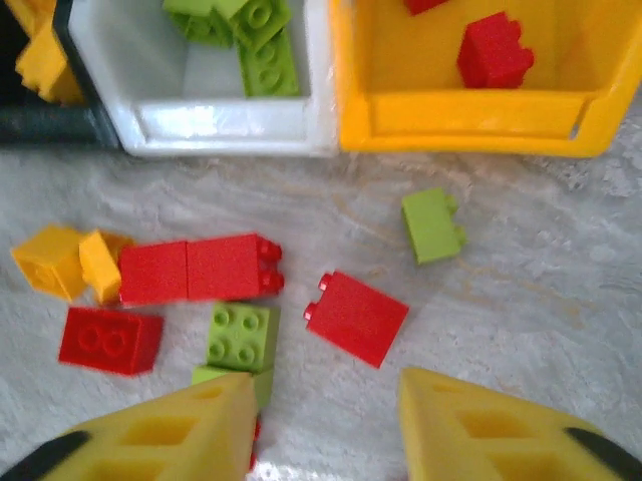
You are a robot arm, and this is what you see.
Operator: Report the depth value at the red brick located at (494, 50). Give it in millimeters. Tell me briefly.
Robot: Approximately 183 mm.
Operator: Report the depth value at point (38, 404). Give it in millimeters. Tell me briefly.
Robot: Approximately 239 mm.
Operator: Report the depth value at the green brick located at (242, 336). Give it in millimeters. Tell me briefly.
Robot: Approximately 201 mm.
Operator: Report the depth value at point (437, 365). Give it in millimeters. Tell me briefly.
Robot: Approximately 199 mm.
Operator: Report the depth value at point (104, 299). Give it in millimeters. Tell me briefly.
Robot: Approximately 217 mm.
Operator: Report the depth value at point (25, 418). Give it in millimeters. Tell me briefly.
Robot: Approximately 239 mm.
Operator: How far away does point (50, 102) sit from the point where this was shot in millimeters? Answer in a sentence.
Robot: That's 260 mm.
